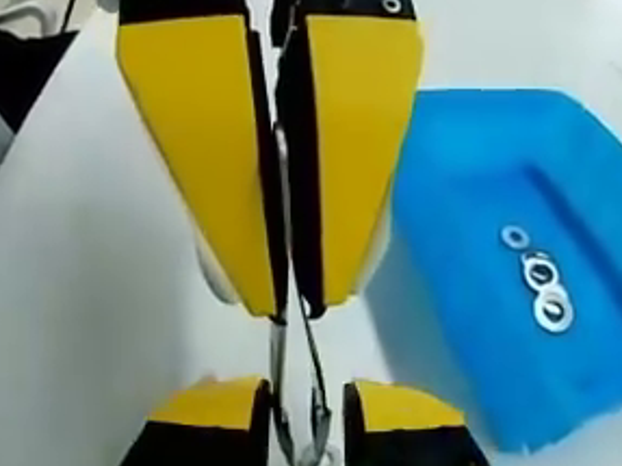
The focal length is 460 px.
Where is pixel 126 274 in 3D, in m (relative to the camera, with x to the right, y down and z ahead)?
(-0.082, 0.020, 0.194)

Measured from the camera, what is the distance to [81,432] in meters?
0.141

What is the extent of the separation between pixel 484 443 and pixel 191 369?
0.368 ft

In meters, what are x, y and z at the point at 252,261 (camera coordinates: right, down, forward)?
(-0.009, 0.004, 0.068)

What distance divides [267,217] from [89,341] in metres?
0.138

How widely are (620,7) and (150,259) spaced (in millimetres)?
909

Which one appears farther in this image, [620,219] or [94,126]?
[94,126]

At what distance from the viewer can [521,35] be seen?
440 mm

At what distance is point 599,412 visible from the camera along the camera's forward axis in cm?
10.2

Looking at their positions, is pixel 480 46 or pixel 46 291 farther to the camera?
pixel 480 46

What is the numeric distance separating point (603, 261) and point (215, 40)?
0.225 meters

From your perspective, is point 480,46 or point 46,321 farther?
point 480,46

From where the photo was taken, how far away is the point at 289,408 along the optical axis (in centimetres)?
15.8

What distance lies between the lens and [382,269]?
20.5 centimetres

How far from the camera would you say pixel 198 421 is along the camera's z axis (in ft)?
0.279

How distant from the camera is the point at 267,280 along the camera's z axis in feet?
0.227

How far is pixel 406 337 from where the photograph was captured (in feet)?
0.595
